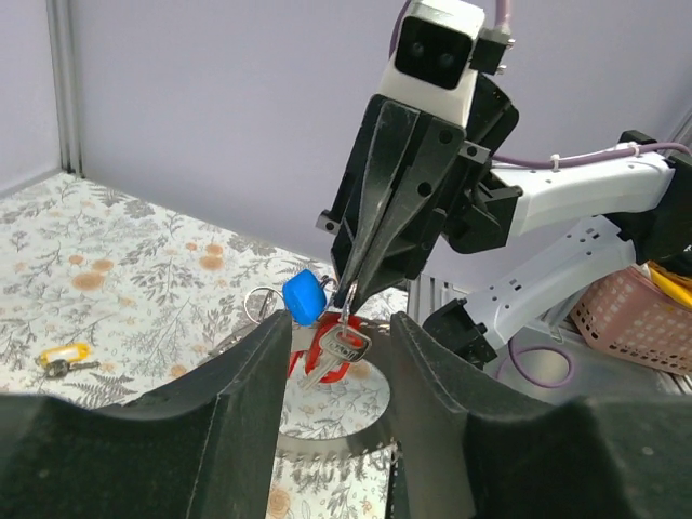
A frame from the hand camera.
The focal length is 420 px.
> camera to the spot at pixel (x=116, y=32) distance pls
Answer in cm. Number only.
72.0
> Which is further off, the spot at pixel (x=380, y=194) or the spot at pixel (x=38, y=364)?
spot at pixel (x=38, y=364)
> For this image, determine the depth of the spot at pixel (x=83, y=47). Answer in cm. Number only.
74.0
